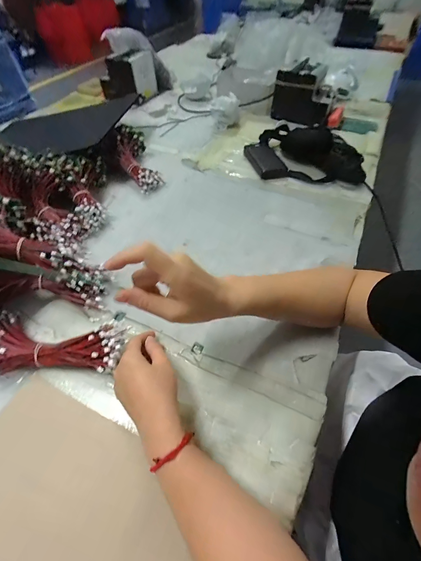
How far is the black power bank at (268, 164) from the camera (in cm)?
75.1
